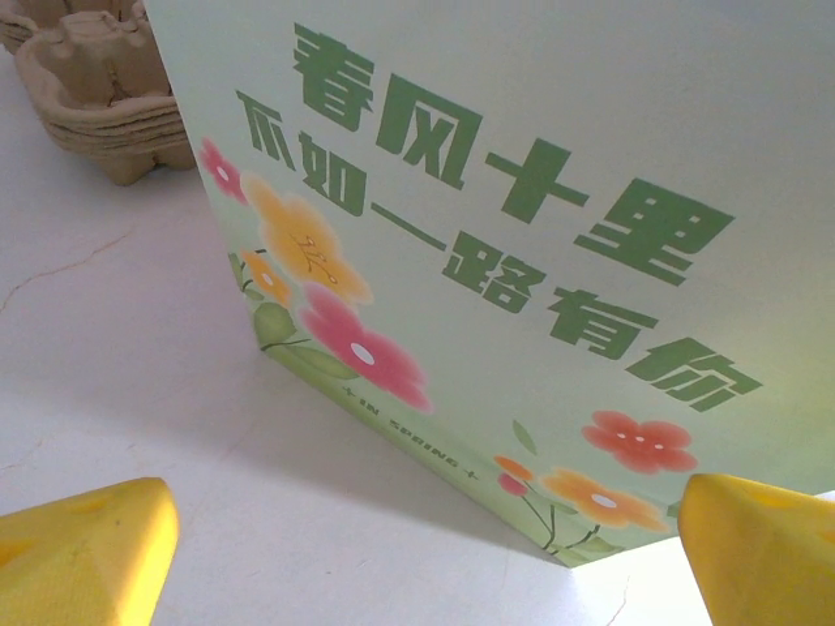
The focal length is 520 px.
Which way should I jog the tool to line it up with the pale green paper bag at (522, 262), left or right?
right
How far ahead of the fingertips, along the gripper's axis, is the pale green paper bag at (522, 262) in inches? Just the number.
1.5
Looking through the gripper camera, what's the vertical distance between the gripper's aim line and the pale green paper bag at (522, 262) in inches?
1.3 up
